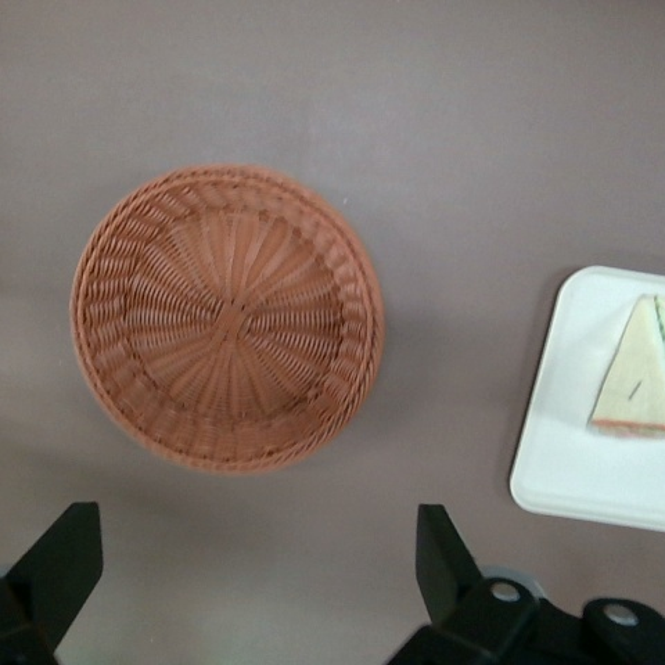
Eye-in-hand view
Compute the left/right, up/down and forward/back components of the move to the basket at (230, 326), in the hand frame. left 0.06m; up 0.00m; forward 0.39m
